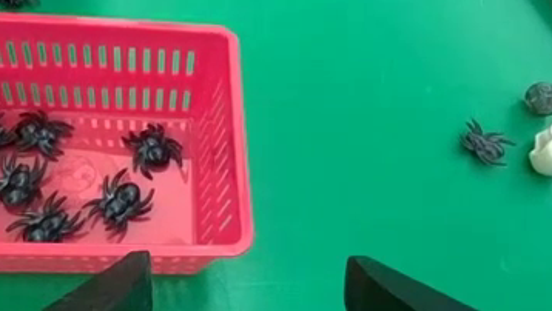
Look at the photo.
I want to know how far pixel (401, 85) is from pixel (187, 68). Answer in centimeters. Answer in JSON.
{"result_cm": 14.8}
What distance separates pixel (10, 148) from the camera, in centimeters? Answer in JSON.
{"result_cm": 23.6}
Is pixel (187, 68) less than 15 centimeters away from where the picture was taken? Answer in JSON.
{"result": false}
